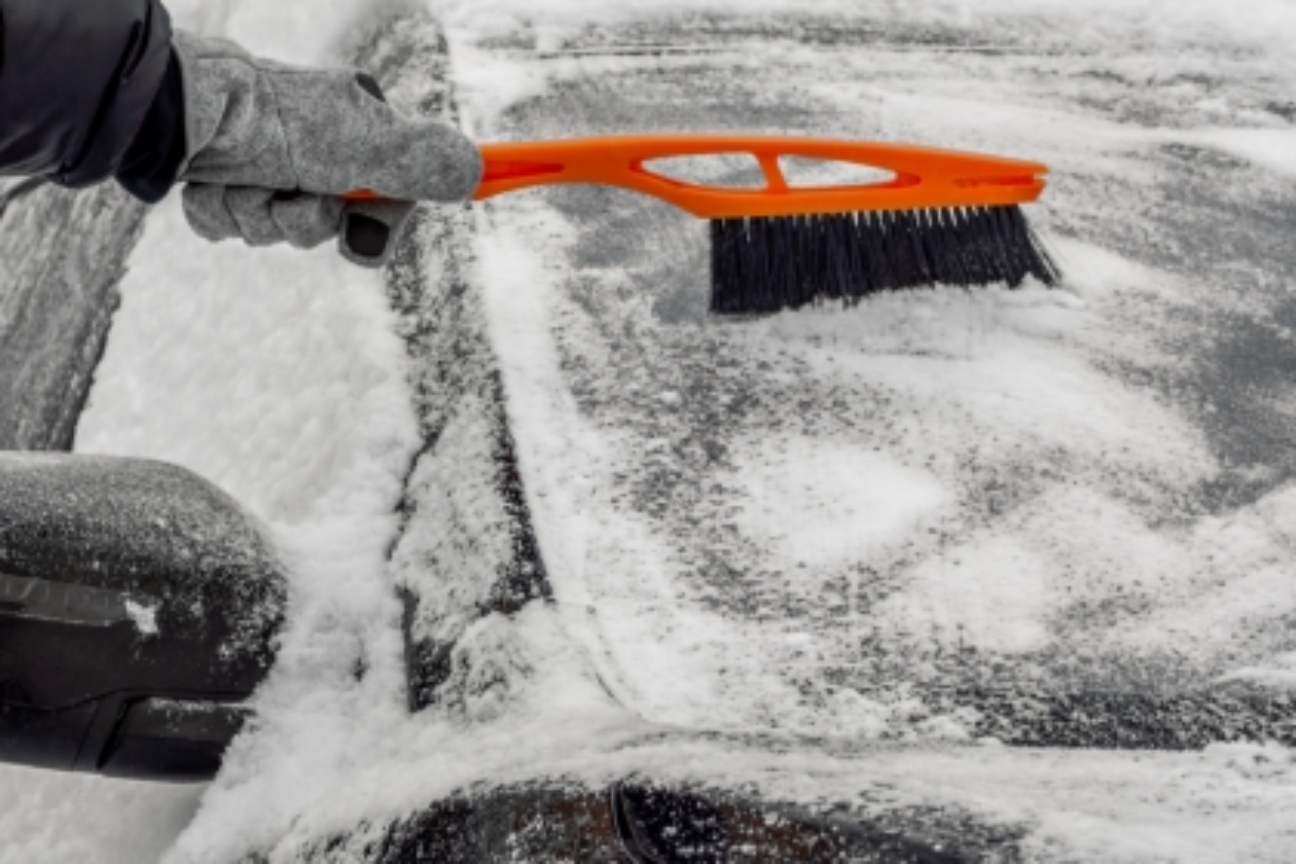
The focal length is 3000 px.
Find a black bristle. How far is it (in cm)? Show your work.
Location: (868, 254)
Edges: (711, 266), (1041, 245)
Span in the image = sqrt((1041 - 711)^2 + (266 - 245)^2) = 331 px
Physical span: about 18.0 cm
Distance from the camera = focal length * physical span / span in the image = 3000 * 18.0 / 331 = 163.1 cm
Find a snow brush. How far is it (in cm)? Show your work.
Location: (813, 217)
Edges: (486, 174), (1047, 254)
Span in the image = sqrt((1047 - 486)^2 + (254 - 174)^2) = 567 px
Physical span: about 31.1 cm
Distance from the camera = focal length * physical span / span in the image = 3000 * 31.1 / 567 = 164.6 cm
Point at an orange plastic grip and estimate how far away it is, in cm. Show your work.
Location: (776, 192)
Edges: (486, 162), (1041, 180)
Span in the image = sqrt((1041 - 486)^2 + (180 - 162)^2) = 555 px
Physical span: about 30.6 cm
Distance from the camera = focal length * physical span / span in the image = 3000 * 30.6 / 555 = 165.4 cm
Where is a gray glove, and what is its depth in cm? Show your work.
Location: (307, 155)
Edges: (186, 118), (467, 199)
Span in the image = sqrt((467 - 186)^2 + (199 - 118)^2) = 292 px
Physical span: about 15.6 cm
Distance from the camera = focal length * physical span / span in the image = 3000 * 15.6 / 292 = 160.3 cm
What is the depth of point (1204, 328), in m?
1.587
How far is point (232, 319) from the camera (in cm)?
167.0
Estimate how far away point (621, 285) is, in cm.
158.1
